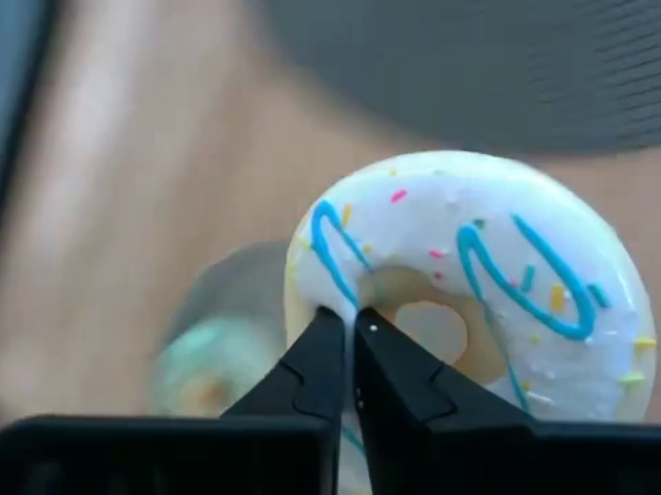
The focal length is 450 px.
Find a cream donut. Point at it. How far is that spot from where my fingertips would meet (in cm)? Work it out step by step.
Where the fingertips would meet: pixel (331, 331), depth ≈ 11.0 cm
Cream donut: pixel (446, 227), depth ≈ 10.2 cm
Ahead = object depth - fingertip depth = 10.2 - 11.0 = -0.8 cm
Right of the fingertips ≈ 2.6 cm
Down from the fingertips ≈ -2.5 cm
Total distance = √(ahead² + right² + down²) = √((-0.8)² + 2.6² + (-2.5)²) = 3.7 cm
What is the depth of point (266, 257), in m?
0.27
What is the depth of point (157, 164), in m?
0.33
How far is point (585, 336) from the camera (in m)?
0.09
